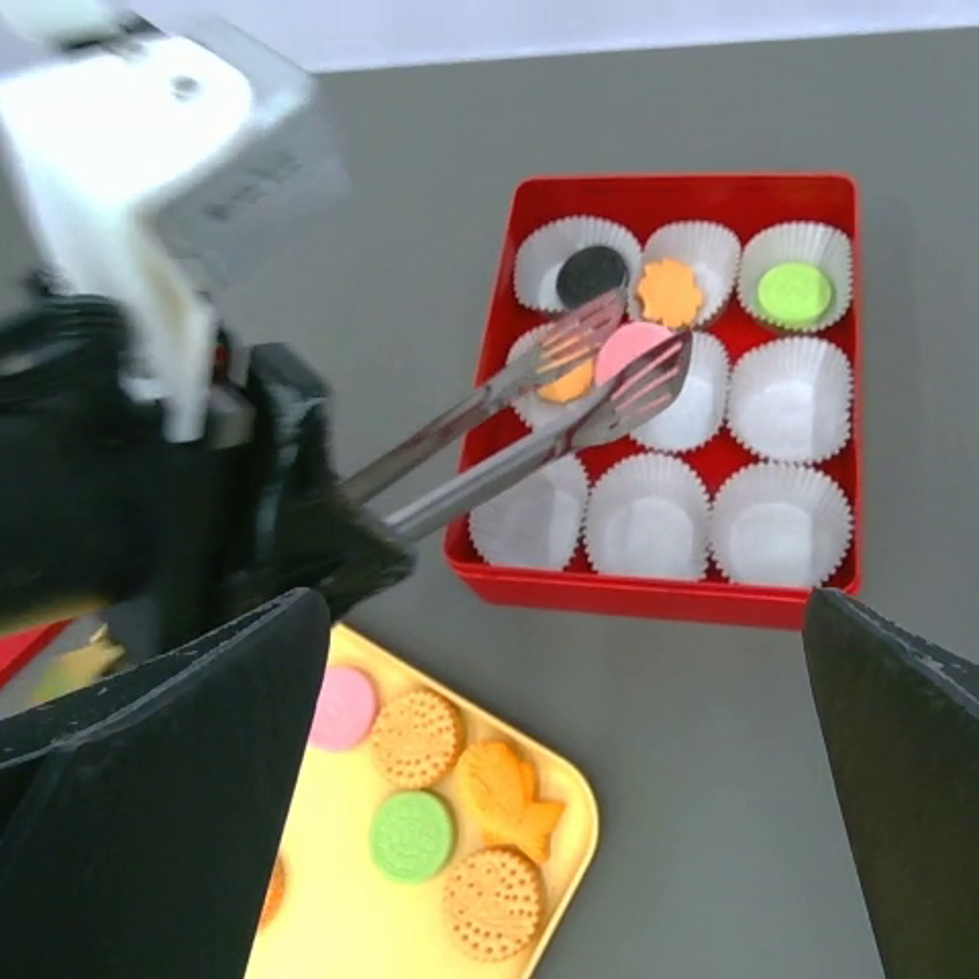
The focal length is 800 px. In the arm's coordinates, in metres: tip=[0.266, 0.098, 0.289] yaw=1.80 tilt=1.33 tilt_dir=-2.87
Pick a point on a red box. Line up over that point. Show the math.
Red box: pixel (645, 596)
Spot straight below the gripper: (657, 781)
Gap right in the picture ≈ 0.000 m
Gap up in the picture ≈ 0.081 m
Picture right, in the arm's axes = (cos(yaw), sin(yaw)) = (cos(1.80), sin(1.80)) = (-0.227, 0.974)
Picture up, in the arm's axes = (-sin(yaw), cos(yaw)) = (-0.974, -0.227)
Move = gap right × picture right + gap up × picture up = 0.000 × (-0.227, 0.974) + 0.081 × (-0.974, -0.227) = (-0.079, -0.018) m
Target = tip + move = (0.266, 0.098) + (-0.079, -0.018) = (0.187, 0.080) m
Length of the move = √((-0.079)² + (-0.018)²) = 0.081 m
Already lined up (within 0.02 m)? 0.081 ≥ 0.02, so no
